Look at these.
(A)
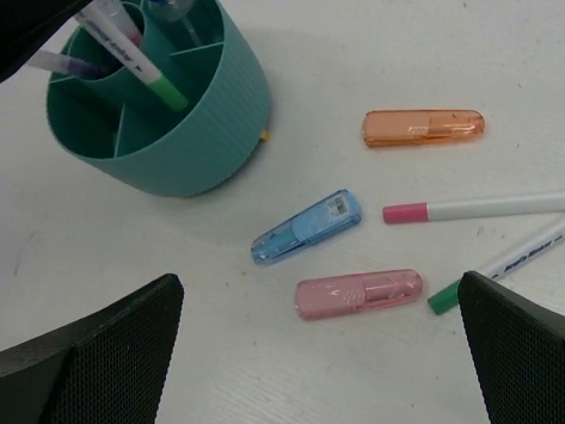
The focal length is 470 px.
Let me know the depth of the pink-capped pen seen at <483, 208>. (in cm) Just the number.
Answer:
30
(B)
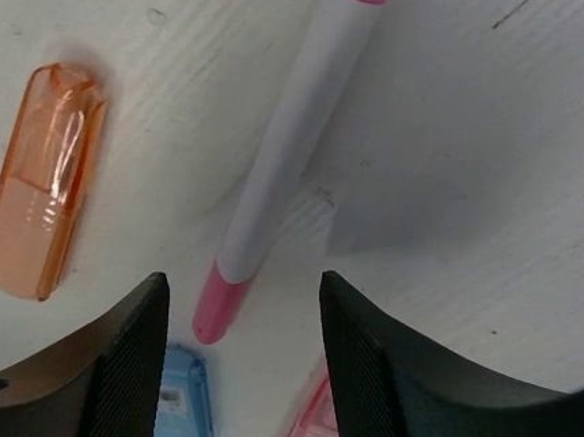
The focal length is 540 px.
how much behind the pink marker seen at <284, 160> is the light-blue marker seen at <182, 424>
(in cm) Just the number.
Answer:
5
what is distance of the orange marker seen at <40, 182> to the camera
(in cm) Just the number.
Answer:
15
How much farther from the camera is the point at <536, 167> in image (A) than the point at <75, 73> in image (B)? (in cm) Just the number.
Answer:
16
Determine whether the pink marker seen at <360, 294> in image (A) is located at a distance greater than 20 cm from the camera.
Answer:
yes
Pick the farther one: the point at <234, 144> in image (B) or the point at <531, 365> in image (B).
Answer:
point at <531, 365> in image (B)
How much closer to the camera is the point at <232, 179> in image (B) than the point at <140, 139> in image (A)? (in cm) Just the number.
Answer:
18
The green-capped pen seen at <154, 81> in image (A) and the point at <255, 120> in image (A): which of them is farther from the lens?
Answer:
point at <255, 120> in image (A)
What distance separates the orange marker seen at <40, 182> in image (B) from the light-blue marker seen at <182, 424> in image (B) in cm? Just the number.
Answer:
10
